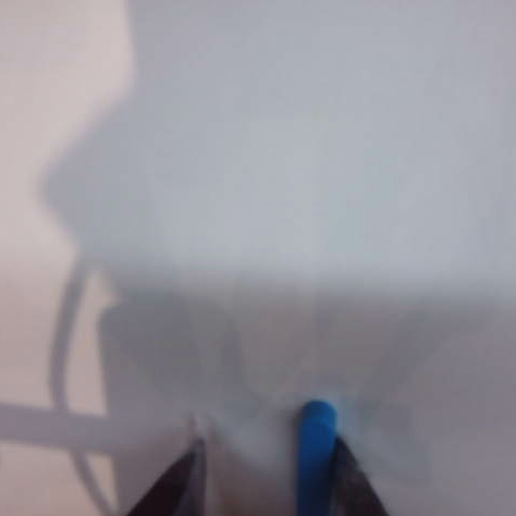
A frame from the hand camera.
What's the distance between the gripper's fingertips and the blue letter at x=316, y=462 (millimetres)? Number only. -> 13
